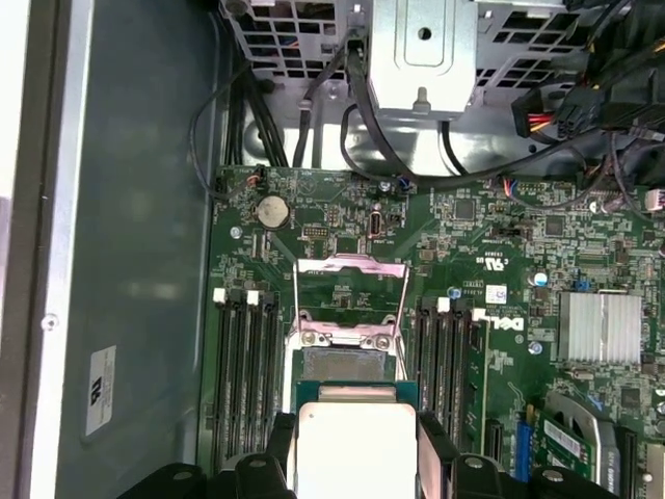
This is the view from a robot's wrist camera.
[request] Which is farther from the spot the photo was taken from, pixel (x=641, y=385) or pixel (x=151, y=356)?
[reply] pixel (x=641, y=385)
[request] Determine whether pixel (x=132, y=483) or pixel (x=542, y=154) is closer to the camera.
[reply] pixel (x=132, y=483)
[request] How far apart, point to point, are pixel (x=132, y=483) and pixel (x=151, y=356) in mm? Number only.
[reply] 57
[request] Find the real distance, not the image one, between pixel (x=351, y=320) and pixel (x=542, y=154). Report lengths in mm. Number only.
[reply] 154
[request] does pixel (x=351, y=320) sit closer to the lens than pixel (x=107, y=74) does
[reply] no
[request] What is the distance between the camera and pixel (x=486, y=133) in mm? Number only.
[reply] 280
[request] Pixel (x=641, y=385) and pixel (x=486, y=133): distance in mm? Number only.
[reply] 189
